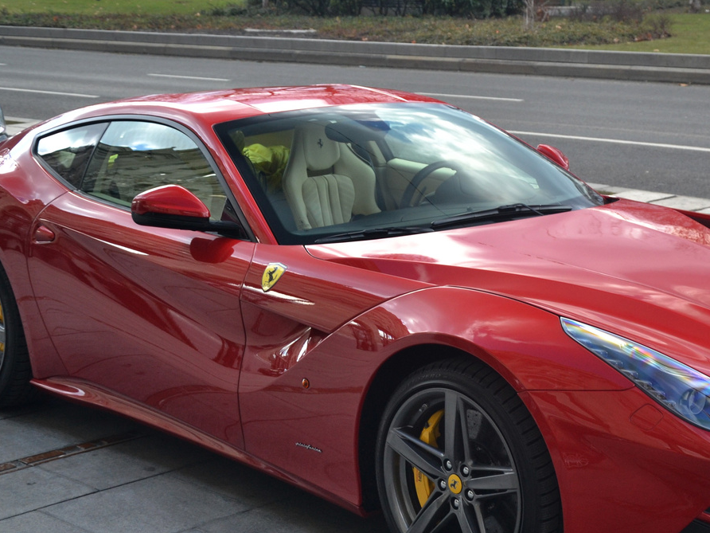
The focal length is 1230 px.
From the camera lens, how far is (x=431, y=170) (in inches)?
165

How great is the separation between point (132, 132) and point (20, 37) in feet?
81.9

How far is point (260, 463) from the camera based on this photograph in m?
3.88

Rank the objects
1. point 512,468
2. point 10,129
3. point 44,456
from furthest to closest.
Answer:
point 10,129 > point 44,456 > point 512,468

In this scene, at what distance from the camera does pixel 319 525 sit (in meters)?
3.89

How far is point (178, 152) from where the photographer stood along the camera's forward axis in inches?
172

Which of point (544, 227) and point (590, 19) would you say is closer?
point (544, 227)

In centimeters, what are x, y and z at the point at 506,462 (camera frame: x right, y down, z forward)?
(39, 50, 312)

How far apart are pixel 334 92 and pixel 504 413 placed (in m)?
2.05

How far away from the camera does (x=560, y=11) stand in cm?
2920

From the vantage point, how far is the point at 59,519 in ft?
13.1

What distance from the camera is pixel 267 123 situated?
14.0 ft

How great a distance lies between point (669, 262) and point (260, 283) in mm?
1241

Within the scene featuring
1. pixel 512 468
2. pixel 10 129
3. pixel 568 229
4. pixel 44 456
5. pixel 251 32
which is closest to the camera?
pixel 512 468

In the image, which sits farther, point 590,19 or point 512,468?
point 590,19

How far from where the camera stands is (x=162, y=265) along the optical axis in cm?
418

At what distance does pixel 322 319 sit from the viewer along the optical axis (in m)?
3.59

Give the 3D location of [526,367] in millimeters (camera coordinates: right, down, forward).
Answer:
(425, 251, 3021)

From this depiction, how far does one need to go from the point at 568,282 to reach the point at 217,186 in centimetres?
137

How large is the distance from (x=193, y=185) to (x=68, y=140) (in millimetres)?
967

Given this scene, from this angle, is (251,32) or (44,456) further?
(251,32)

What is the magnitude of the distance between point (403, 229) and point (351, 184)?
0.32 m

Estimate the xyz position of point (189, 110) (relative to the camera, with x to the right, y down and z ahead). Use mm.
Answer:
(-587, -557, 4441)
